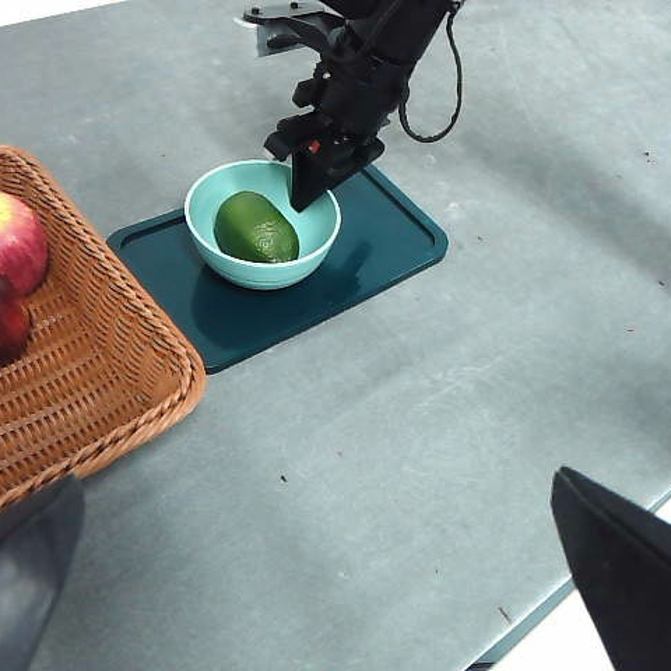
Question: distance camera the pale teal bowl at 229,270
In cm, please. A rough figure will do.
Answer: Approx. 48 centimeters

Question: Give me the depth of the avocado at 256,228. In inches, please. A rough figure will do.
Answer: Approx. 19 inches

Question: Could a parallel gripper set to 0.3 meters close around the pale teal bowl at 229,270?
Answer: Yes

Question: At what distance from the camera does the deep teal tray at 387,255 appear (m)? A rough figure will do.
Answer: Approx. 0.56 meters

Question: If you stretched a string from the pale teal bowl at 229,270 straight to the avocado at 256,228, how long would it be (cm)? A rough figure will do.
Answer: Approx. 4 centimeters

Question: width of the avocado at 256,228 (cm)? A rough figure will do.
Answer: Approx. 6 centimeters

